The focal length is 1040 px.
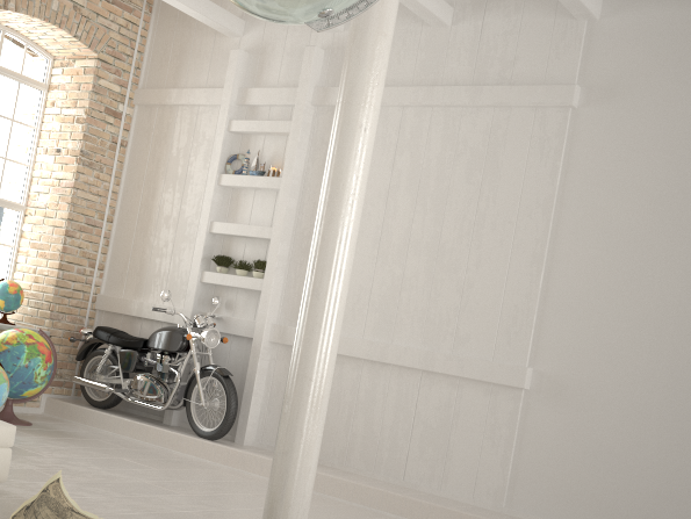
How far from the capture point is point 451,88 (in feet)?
29.9

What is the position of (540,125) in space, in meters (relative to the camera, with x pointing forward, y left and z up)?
(8.76, -1.52, 1.06)

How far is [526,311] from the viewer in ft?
28.1

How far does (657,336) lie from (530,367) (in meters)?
0.95

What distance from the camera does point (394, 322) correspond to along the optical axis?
909cm

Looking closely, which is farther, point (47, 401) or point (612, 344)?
point (47, 401)

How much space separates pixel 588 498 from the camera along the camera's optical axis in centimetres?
813

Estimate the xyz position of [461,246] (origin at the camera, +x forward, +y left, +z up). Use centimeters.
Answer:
(891, -93, 10)

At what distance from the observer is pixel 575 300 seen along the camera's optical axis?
8.41 meters

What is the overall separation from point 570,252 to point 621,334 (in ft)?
2.43

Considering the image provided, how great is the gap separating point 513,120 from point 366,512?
3384mm

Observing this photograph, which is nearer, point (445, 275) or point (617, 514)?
point (617, 514)

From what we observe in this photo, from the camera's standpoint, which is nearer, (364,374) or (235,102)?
(364,374)

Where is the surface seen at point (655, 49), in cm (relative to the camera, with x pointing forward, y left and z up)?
(845, -228, 158)

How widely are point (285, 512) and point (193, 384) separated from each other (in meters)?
4.16

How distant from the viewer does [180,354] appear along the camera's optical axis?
995 cm

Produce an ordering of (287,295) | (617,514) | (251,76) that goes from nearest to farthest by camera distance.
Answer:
(617,514) → (287,295) → (251,76)

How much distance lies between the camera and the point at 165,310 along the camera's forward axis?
370 inches

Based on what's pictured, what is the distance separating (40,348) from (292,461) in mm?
4285

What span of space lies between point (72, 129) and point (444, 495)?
5144 mm

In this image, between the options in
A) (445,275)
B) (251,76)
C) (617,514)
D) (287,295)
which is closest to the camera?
(617,514)

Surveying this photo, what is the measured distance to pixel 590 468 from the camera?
8.15 m

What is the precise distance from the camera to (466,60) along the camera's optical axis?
9.17 meters
